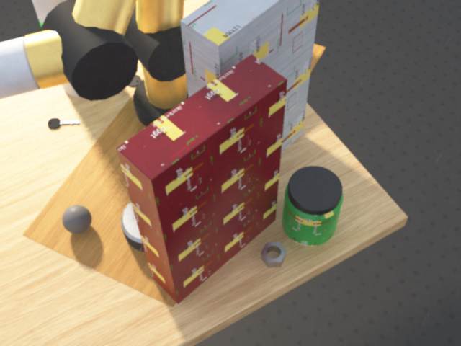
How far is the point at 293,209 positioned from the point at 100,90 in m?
0.301

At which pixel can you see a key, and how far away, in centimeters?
(58, 122), 103.2 centimeters

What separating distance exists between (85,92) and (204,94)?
17.4 centimetres

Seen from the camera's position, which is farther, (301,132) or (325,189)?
(301,132)

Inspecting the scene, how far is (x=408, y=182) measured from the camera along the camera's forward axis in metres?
1.846

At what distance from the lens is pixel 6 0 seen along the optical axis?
93.24 inches

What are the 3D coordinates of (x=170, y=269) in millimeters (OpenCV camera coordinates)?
(-75, 120, 755)

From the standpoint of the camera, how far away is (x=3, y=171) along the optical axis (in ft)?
3.215

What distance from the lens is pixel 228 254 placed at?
0.865m

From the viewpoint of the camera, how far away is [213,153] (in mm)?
653

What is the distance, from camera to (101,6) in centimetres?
71.8

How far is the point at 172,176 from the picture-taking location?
61.9cm

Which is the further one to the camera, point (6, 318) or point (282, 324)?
point (282, 324)

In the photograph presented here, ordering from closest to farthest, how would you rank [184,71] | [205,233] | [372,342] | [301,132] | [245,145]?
[245,145], [205,233], [184,71], [301,132], [372,342]

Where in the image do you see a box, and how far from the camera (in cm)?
[207, 175], 67.3 cm

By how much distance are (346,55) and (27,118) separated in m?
1.394

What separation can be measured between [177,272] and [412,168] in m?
1.275

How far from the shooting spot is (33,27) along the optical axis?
2.275m

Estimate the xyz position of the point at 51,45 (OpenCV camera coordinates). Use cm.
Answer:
(-21.4, -15.3, 72.8)
